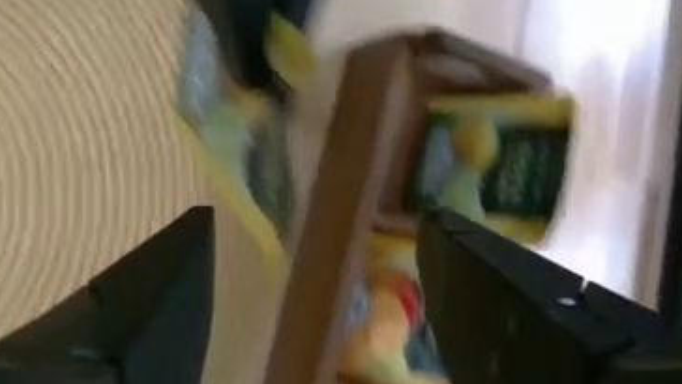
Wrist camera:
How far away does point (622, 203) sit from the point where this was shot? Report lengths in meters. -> approximately 0.400 meters
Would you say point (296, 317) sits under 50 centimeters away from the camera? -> yes
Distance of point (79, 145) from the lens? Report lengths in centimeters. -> approximately 24.9 centimeters
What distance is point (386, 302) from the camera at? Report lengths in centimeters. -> approximately 28.2 centimeters
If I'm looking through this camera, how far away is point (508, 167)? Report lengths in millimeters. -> approximately 271 millimeters
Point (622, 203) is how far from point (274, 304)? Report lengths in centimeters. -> approximately 23.5 centimeters
